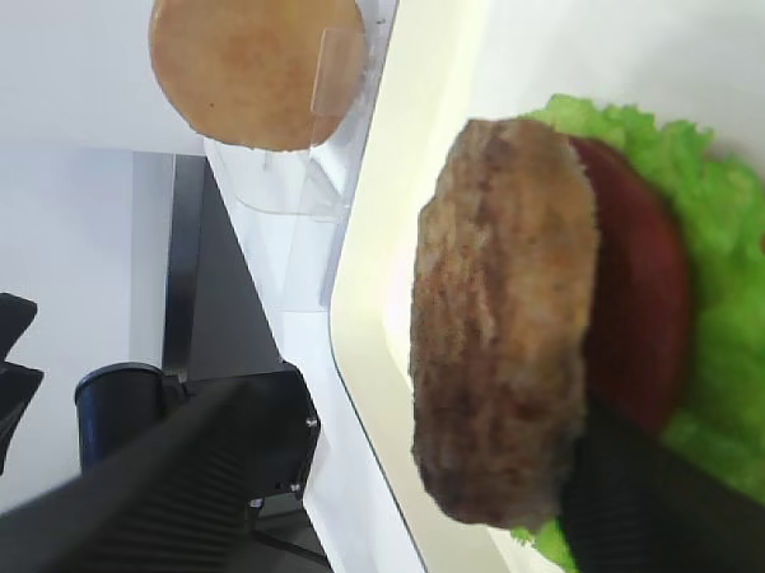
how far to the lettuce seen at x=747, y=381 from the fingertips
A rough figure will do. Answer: approximately 6 cm
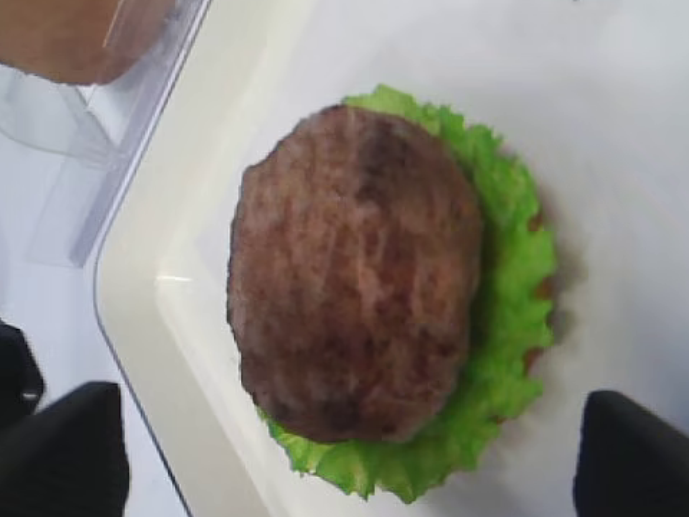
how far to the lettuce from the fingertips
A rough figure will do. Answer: approximately 6 cm
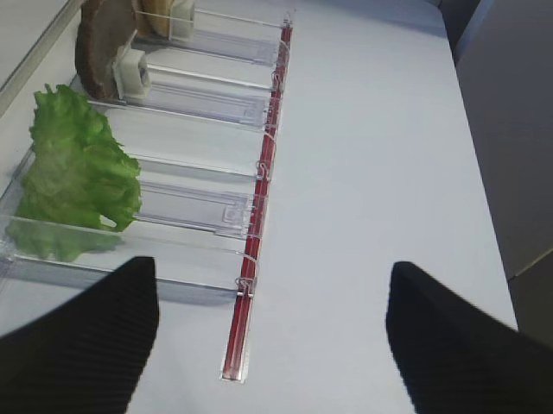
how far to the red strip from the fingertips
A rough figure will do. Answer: approximately 18 cm
